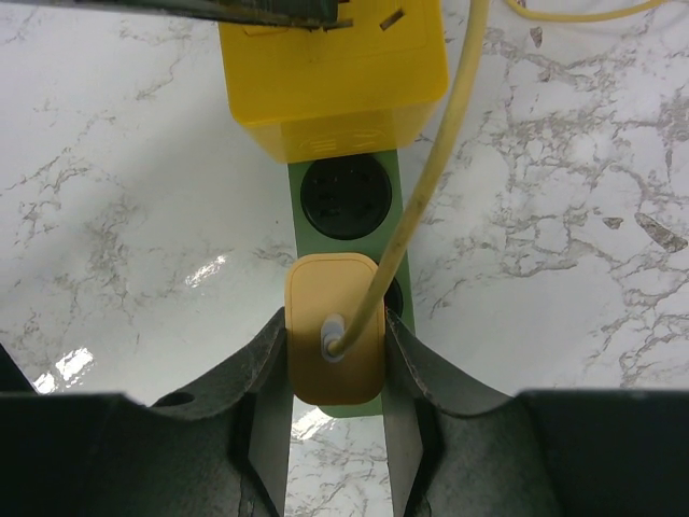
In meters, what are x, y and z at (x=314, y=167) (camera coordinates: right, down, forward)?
(-0.011, -0.037, 0.171)

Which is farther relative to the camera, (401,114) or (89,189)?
(89,189)

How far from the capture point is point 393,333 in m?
0.116

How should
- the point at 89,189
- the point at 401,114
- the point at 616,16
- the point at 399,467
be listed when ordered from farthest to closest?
the point at 89,189, the point at 616,16, the point at 401,114, the point at 399,467

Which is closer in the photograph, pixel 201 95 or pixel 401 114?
pixel 401 114

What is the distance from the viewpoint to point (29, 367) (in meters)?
0.220

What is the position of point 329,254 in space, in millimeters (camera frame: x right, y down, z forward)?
(-4, -1, 128)

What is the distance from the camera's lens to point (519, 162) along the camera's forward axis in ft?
0.637

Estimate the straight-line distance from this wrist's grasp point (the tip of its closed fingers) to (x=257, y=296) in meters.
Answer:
0.071

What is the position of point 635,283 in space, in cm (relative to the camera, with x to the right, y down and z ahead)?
(13.6, 1.1, 19.3)

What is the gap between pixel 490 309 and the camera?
0.199m

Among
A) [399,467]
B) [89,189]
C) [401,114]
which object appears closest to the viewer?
[399,467]

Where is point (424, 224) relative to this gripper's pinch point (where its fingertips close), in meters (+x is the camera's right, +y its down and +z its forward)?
(0.041, -0.037, 0.050)

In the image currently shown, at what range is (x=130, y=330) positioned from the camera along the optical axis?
214 mm

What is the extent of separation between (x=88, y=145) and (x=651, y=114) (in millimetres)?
269

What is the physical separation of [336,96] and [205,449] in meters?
0.089

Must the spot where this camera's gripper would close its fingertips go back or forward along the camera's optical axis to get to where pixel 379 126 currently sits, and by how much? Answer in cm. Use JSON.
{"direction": "back", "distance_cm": 2.0}

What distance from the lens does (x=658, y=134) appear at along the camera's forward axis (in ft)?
0.619

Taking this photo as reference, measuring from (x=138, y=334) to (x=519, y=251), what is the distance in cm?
19.2

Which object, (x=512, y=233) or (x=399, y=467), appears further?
(x=512, y=233)

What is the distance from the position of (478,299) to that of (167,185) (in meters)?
0.161

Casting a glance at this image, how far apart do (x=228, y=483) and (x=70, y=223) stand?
0.199m

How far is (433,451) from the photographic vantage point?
6.2 centimetres

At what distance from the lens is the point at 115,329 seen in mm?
214

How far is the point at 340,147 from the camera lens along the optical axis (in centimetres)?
15.1

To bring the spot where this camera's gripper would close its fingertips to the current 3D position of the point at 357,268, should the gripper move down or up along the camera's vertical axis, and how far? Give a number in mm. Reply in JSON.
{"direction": "up", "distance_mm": 18}

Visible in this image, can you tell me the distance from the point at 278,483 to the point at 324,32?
11.8 centimetres
